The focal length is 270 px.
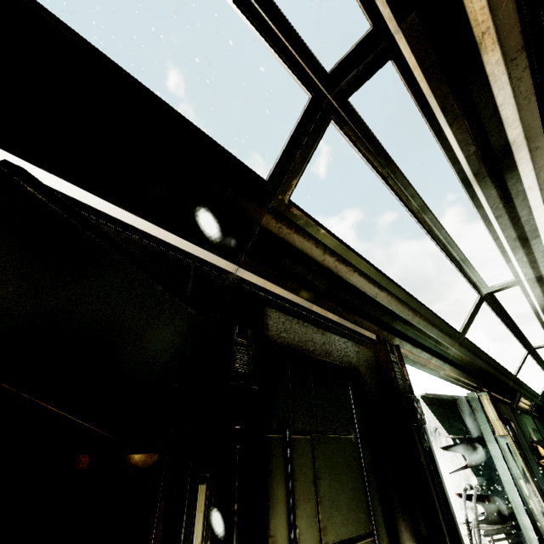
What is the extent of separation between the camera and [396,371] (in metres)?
2.48

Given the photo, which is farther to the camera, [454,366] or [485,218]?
[454,366]

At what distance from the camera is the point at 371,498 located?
5.78 ft

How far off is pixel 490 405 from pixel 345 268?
4357 millimetres

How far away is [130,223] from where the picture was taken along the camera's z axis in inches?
52.0

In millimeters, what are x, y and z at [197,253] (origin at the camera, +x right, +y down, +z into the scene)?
(-420, -103, 1534)

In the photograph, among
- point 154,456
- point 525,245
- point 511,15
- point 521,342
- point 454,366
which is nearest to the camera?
point 154,456

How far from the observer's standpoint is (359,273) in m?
2.29

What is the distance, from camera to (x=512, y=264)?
126 inches

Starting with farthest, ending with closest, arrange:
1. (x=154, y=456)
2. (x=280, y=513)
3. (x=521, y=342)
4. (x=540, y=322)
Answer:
(x=521, y=342) > (x=540, y=322) > (x=280, y=513) > (x=154, y=456)

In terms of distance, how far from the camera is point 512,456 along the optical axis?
4.12 m

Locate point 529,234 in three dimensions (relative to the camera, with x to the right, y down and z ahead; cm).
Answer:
(262, -39, 277)

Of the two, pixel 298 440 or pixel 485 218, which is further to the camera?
pixel 485 218

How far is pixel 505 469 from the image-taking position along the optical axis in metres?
4.22

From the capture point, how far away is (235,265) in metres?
1.67

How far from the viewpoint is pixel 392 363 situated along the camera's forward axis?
242cm

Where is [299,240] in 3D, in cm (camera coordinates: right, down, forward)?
(19, -22, 187)

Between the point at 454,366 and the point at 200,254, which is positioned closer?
the point at 200,254

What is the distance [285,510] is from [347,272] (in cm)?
155

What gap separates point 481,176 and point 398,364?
175 centimetres

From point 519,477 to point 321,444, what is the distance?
15.1ft

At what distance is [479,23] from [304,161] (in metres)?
1.10

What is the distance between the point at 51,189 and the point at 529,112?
9.11 ft
